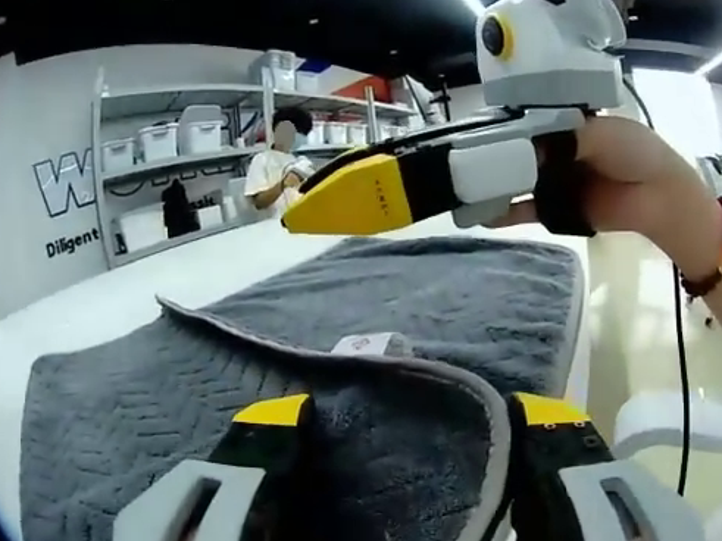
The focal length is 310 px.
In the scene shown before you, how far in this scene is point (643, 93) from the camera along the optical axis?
286.9cm

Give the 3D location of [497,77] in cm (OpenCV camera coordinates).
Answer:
(7.0, -10.4, 13.1)

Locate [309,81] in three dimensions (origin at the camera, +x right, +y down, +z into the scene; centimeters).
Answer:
(-59.0, -190.5, 273.8)

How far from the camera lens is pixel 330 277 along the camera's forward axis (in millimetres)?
343

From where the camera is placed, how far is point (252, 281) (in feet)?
1.282

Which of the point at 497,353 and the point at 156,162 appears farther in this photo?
the point at 156,162

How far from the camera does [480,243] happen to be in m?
0.351

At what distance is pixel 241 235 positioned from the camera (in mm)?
926

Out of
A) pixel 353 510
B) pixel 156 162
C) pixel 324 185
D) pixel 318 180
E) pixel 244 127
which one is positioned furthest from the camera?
pixel 244 127

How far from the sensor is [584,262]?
0.267 metres

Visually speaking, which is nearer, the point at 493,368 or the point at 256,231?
the point at 493,368

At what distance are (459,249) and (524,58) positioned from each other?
26.7 cm

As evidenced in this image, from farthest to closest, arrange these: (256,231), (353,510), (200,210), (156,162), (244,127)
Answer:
(244,127) > (200,210) > (156,162) > (256,231) > (353,510)

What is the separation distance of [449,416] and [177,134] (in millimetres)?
2488

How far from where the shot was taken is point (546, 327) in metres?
0.169

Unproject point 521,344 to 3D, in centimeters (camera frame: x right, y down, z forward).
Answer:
(9.1, 4.4, 15.9)

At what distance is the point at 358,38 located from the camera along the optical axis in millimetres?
2987

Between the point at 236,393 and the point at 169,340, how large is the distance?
0.112m

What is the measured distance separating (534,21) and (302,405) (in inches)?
7.31

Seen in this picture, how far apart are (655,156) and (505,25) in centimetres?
10.2

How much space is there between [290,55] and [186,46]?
112.3cm

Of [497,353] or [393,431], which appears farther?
[497,353]

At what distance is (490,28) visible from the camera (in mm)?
111
